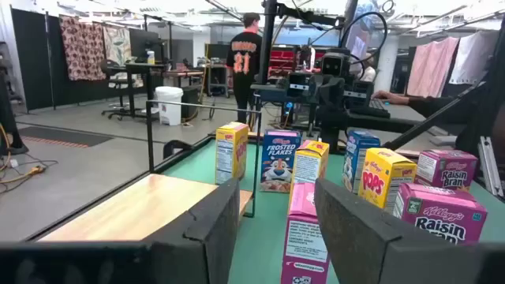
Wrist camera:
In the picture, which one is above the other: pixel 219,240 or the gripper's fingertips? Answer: the gripper's fingertips
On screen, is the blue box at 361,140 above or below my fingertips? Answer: above
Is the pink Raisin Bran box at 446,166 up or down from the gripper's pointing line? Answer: down
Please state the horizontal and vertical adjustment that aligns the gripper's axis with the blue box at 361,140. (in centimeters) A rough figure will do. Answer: right: 20 centimeters; down: 11 centimeters
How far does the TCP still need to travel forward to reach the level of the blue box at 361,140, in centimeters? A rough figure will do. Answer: approx. 37 centimeters
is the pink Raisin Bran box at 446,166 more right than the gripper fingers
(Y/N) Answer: Y
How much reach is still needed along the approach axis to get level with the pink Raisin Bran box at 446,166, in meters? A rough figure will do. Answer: approx. 0.28 meters
